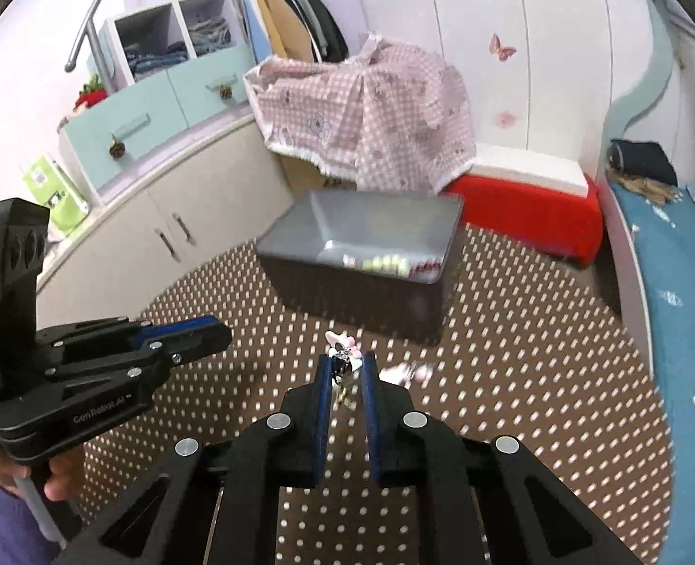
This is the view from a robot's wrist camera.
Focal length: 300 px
farther from camera (the spot at pixel (502, 217) vs the pink-and-white charm earring seen at (343, 349)):
The spot at pixel (502, 217)
the spot at pixel (375, 548) camera distance:
11 cm
the spot at pixel (199, 150) camera distance:
77 cm
the spot at pixel (255, 50) or the spot at pixel (137, 173) farther away:
The spot at pixel (255, 50)
depth at the spot at pixel (284, 168):
106 cm
the spot at pixel (447, 164) depth from viewpoint:
105 cm
